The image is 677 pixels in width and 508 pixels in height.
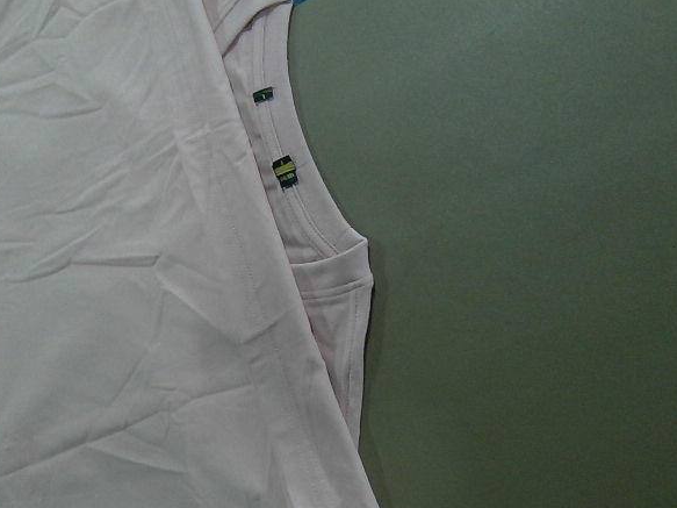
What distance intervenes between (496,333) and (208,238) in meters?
0.172

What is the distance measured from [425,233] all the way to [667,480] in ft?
0.502

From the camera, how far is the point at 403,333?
0.907 ft

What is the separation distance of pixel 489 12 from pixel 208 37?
0.170 m

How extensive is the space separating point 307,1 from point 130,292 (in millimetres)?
207

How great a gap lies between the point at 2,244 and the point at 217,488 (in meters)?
0.232

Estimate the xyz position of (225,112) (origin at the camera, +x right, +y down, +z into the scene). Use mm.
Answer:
(-68, -85, 323)

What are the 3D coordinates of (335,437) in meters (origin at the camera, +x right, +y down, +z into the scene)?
(-0.002, 0.096, 0.280)

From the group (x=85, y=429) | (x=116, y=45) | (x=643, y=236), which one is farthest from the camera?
(x=116, y=45)

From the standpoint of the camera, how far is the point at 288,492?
0.286 metres

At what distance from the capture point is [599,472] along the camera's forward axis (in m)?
0.239

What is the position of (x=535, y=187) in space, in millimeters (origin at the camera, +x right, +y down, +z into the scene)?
(96, -32, 263)

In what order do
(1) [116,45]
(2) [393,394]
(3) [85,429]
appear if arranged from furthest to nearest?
(1) [116,45], (3) [85,429], (2) [393,394]

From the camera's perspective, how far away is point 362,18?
305 mm

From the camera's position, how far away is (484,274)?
0.266 metres

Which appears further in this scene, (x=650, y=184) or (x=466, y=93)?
(x=466, y=93)

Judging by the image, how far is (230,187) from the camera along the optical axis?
31.7 cm

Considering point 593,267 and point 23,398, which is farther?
point 23,398

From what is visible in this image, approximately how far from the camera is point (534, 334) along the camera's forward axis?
0.255 m

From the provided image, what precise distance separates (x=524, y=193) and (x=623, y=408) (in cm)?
10.8

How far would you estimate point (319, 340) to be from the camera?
29.1cm

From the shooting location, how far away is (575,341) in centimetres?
24.8

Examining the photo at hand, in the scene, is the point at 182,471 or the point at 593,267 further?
the point at 182,471
